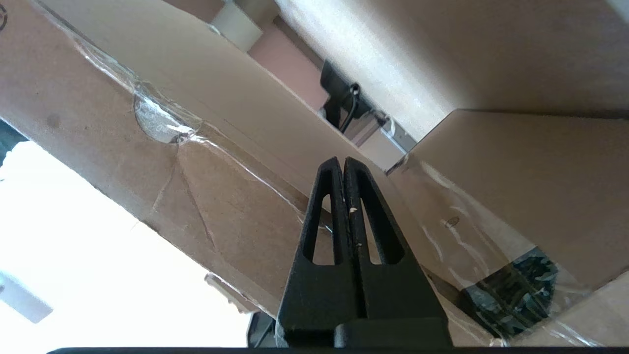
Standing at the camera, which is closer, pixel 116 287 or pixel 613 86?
pixel 613 86

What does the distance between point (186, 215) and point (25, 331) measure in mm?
1912

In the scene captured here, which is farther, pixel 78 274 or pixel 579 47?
pixel 78 274

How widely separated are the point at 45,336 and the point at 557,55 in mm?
1994

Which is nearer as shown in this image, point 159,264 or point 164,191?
point 164,191

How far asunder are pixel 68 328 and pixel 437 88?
5.970 feet

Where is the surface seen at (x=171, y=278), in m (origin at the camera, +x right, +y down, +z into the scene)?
(-0.648, 0.448, 1.409)

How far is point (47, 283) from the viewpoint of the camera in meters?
1.41

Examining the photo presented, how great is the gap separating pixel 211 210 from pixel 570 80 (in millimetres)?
206

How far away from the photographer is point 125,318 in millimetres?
1437

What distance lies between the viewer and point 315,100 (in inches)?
55.22

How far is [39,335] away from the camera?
1413mm

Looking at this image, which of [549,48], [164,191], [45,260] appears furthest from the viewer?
[45,260]

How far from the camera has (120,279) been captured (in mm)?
1425

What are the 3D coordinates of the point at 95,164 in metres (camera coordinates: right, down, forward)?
(-0.085, -0.005, 0.121)

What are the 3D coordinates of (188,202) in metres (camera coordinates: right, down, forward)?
(-0.049, 0.009, 0.122)

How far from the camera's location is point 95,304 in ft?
4.68

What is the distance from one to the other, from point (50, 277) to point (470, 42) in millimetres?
1837

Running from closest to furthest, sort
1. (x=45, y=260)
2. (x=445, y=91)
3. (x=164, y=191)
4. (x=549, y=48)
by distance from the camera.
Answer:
1. (x=164, y=191)
2. (x=549, y=48)
3. (x=445, y=91)
4. (x=45, y=260)

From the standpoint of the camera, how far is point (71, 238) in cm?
139.9

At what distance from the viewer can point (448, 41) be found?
0.864ft

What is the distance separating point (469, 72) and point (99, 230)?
1.61 metres

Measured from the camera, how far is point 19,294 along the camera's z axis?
1.40 meters
